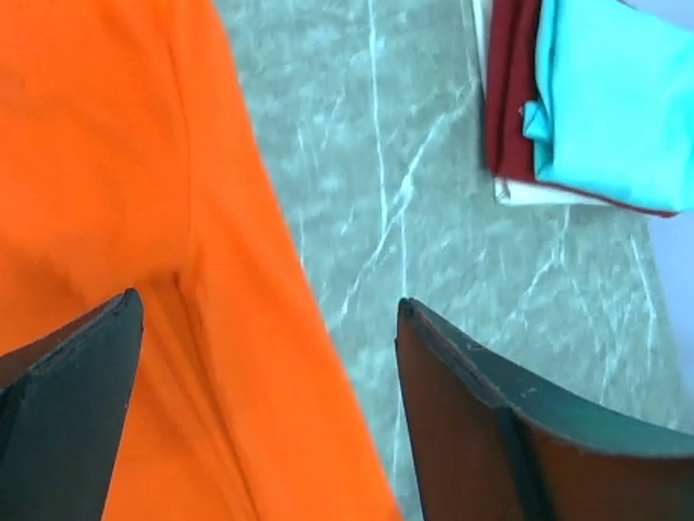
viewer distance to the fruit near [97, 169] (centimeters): fruit not visible
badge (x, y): no badge in this image
